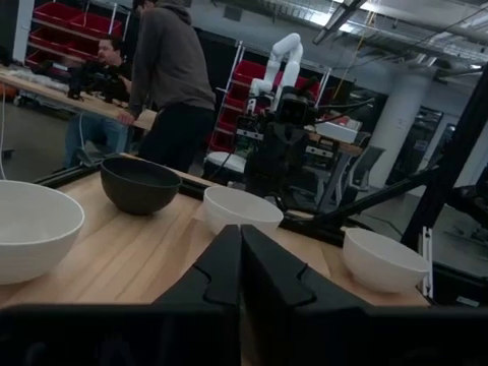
1. You're trying to reach the white bowl @ (0,225). Move left or right?
Left.
2. Along the gripper's forward direction, how far do the fingertips have left to the white bowl @ (0,225), in centimeters?
26 centimetres.
